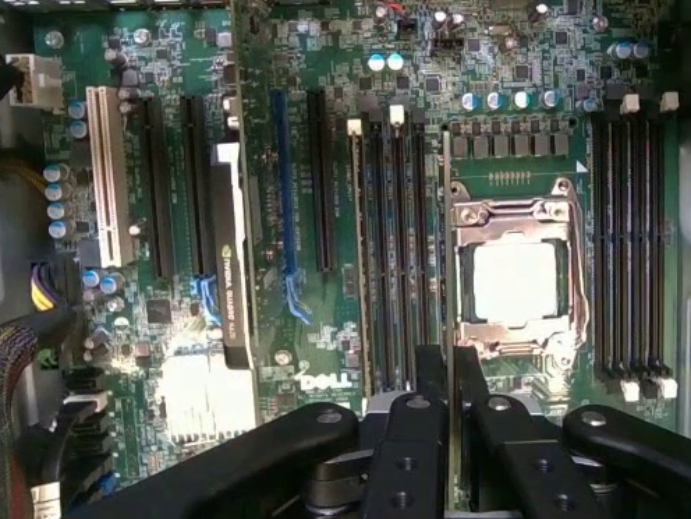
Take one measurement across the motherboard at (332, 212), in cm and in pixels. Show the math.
Actual size ≈ 32.0 cm
Edge pixels: (55, 241), (676, 177)
Size in pixels = √((676 - 55)² + (241 - 177)²) = 624 px
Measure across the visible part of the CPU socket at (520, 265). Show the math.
Actual size ≈ 8.1 cm
Edge pixels: (518, 200), (524, 355)
Size in pixels = √((524 - 518)² + (355 - 200)²) = 155 px
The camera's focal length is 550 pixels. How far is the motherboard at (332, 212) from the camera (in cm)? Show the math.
Depth = focal length · actual size / size in pixels = 550 · 32.0 / 624 = 28.2 cm
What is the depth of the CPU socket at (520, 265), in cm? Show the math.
Depth = focal length · actual size / size in pixels = 550 · 8.1 / 155 = 28.7 cm
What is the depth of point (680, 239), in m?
0.291
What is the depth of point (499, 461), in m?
0.088
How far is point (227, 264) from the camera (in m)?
0.209
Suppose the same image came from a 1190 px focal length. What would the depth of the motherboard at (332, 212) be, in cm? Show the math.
Depth = focal length · actual size / size in pixels = 1190 · 32.0 / 624 = 61.0 cm
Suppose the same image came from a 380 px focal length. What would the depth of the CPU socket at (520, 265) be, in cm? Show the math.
Depth = focal length · actual size / size in pixels = 380 · 8.1 / 155 = 19.9 cm
